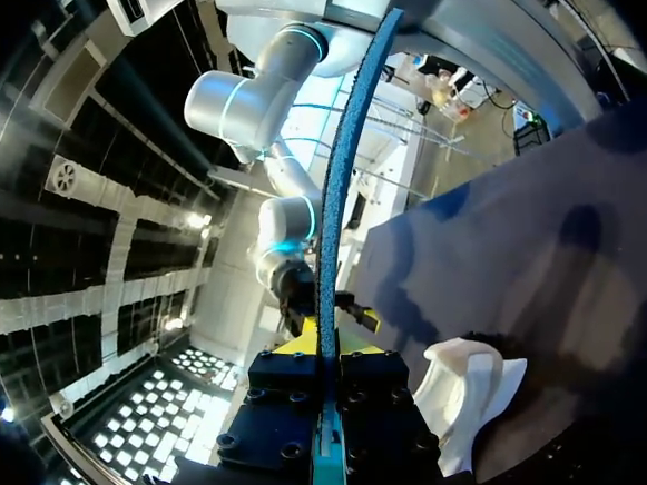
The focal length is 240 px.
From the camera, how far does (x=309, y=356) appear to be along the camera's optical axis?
0.082m

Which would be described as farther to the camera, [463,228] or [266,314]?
[266,314]

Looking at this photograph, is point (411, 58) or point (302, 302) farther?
point (411, 58)

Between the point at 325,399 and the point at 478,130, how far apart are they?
2.104 m

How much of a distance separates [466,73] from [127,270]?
6820 mm

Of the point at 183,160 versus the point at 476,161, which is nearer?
the point at 476,161

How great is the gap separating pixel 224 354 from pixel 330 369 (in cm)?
850.5

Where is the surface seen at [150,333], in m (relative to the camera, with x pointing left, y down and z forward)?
(5.310, 2.797, 5.408)

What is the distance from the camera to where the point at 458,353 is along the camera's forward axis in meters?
0.179

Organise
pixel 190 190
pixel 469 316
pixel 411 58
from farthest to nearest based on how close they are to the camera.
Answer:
pixel 190 190
pixel 411 58
pixel 469 316

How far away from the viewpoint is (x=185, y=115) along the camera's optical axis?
12.72 inches

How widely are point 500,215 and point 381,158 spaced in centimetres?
387.5

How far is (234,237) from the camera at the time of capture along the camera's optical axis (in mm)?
6947

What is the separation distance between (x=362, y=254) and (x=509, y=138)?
1272 mm

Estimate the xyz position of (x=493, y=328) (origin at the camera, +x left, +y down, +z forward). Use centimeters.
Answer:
(-22.5, 11.6, 23.7)

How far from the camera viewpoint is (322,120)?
5.911ft

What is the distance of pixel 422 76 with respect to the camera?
1979 mm

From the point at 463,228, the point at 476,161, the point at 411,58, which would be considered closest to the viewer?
the point at 463,228

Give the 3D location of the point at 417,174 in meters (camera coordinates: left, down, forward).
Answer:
(-1.116, -0.818, 2.581)

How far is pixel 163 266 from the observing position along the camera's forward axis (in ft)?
18.376

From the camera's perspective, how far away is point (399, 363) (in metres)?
0.076

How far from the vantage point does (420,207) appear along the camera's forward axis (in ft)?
1.987

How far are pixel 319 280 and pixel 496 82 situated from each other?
736 millimetres
